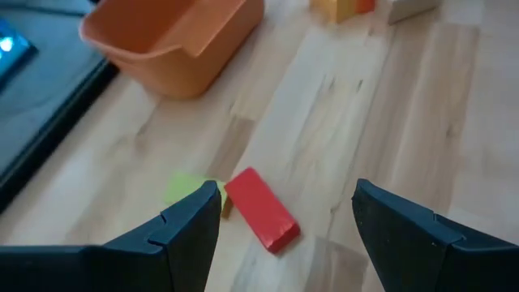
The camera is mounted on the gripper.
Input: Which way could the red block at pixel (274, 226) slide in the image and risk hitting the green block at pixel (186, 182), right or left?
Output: left
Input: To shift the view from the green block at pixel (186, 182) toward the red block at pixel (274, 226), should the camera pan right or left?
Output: right
